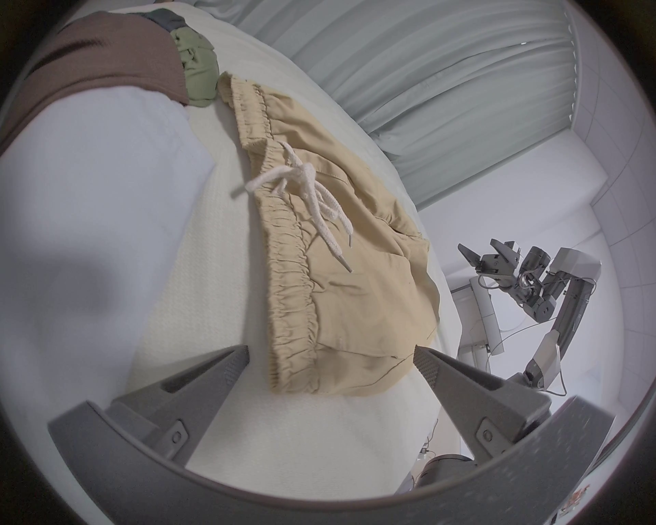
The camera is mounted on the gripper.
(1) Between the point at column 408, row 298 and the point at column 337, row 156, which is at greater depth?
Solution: the point at column 408, row 298
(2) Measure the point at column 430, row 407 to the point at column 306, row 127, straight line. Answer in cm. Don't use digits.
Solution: forty-three centimetres
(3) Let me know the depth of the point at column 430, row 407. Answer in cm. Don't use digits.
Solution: twenty-two centimetres
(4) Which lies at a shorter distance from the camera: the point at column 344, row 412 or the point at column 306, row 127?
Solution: the point at column 344, row 412
